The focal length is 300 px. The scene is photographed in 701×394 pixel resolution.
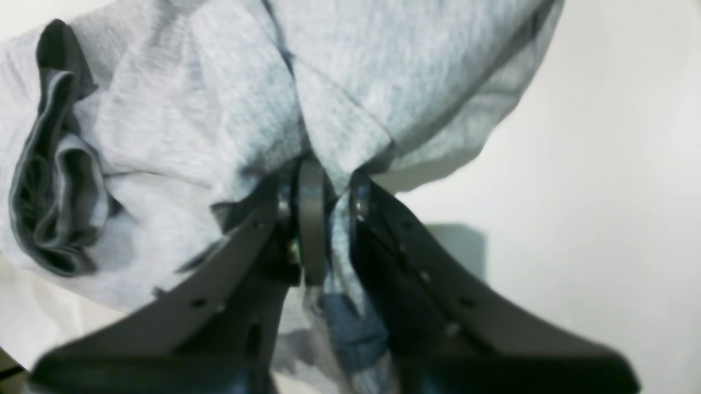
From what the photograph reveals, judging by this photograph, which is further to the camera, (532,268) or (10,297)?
(10,297)

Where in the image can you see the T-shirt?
(191, 98)

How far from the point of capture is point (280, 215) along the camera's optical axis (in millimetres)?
87

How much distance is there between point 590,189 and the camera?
0.129 meters

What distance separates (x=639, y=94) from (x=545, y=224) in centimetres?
6.4

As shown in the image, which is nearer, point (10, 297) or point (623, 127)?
point (623, 127)

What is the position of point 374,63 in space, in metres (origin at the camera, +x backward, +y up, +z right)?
(-0.095, 0.043, 0.007)

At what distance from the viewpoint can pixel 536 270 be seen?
0.452 feet

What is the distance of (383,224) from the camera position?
0.085 metres

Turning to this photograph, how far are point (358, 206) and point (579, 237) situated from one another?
0.108m

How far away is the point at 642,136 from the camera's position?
0.122 m

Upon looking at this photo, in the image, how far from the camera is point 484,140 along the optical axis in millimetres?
137

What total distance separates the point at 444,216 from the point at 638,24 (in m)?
0.109

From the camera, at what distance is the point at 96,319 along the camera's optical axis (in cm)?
21.0

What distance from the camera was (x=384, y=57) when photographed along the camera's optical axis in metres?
0.095

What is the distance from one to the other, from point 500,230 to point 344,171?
0.282 feet

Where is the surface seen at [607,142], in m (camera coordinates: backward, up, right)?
(-0.126, 0.023, 0.108)
